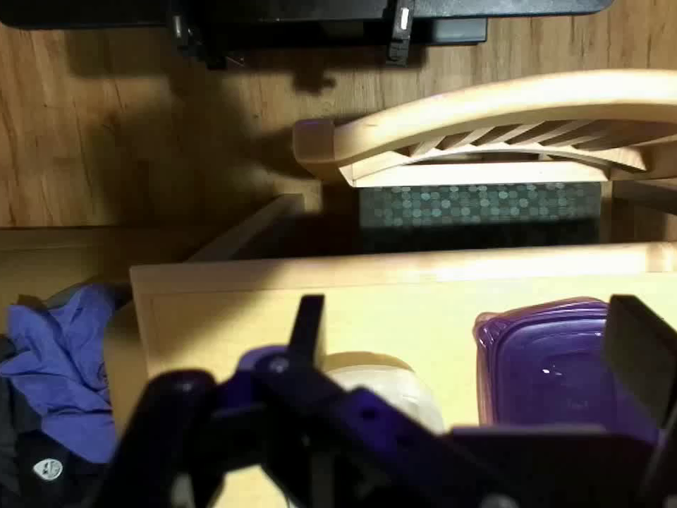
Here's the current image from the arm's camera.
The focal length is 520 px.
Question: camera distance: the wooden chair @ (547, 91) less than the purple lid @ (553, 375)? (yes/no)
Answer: Yes.

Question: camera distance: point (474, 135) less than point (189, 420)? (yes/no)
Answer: No.

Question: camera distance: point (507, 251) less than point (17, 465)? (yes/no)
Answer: Yes.

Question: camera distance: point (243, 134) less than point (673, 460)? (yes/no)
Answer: No.

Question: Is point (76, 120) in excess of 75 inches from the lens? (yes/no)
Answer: No.

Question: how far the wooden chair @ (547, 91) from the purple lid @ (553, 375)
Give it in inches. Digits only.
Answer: 11.1

